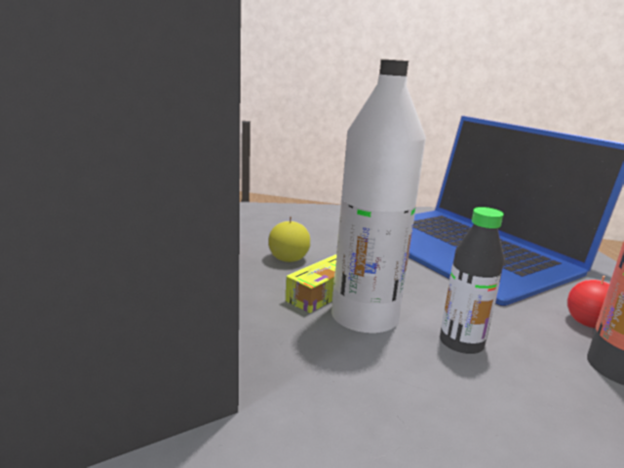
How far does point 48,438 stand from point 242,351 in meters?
0.213

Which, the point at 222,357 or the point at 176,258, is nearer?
the point at 176,258

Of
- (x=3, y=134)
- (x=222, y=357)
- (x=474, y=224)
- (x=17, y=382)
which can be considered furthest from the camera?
(x=474, y=224)

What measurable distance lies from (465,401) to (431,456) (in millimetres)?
88

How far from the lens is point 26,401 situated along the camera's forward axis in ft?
1.067

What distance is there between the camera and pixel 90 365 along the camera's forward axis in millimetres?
341

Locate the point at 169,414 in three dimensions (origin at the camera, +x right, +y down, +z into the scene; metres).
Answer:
(-0.119, 0.151, 0.393)

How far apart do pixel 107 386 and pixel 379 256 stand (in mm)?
307

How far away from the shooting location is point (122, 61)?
286 millimetres

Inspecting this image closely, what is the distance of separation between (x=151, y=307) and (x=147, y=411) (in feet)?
0.310

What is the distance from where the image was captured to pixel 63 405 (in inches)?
13.41

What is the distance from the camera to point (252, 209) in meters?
0.987

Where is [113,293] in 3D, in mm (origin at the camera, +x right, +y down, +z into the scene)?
(-140, 42, 332)

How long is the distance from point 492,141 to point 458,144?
7.9 cm

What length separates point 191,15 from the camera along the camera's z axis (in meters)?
0.298

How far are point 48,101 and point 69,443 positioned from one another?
24.8 cm

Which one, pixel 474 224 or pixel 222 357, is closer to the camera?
pixel 222 357

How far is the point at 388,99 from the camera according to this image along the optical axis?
19.49 inches

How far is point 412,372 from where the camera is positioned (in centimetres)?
50.4

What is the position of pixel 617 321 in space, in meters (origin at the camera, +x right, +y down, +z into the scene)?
(0.324, 0.092, 0.499)

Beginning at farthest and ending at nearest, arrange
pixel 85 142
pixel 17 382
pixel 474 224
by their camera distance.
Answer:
pixel 474 224
pixel 17 382
pixel 85 142

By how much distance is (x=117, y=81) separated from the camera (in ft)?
0.946
